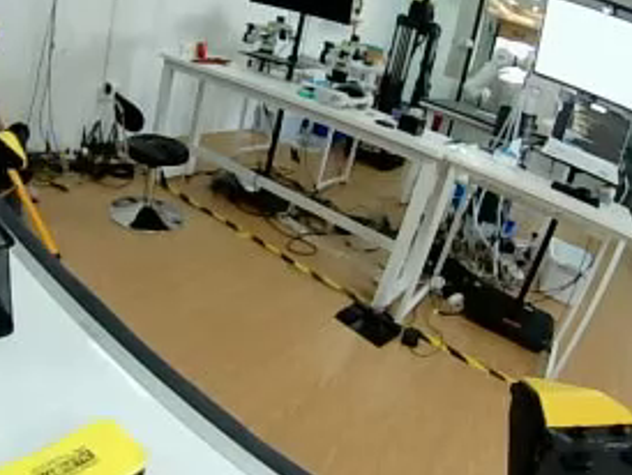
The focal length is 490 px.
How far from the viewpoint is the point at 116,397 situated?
1.184 ft

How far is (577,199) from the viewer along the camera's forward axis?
168.5cm

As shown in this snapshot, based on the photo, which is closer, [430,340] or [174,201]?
[430,340]

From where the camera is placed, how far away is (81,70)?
246.8cm

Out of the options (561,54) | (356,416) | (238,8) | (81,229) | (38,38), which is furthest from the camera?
(238,8)

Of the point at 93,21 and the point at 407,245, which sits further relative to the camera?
the point at 93,21

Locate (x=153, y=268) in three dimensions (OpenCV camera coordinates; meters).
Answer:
(-0.660, 0.136, 1.914)

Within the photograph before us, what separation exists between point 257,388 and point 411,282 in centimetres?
86.4

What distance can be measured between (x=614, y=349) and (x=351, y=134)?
1.860 metres

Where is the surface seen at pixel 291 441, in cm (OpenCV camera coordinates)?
(-5.3, 59.7, 133.2)

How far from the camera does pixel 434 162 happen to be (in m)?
1.771

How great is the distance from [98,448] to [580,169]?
6.207ft

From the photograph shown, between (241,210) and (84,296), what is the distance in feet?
7.234

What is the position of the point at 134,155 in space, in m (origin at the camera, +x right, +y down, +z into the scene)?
(-0.787, -0.351, 1.994)

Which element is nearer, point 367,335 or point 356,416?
point 356,416

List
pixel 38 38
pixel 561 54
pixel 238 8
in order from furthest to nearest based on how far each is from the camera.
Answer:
pixel 238 8
pixel 38 38
pixel 561 54

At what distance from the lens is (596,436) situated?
83 mm

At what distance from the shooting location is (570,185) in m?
1.798

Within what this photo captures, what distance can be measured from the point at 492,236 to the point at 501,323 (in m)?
0.890

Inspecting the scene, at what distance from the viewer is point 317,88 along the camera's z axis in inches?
78.81

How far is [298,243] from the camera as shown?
8.143 ft

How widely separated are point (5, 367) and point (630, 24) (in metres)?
2.188

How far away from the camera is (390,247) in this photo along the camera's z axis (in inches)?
93.80
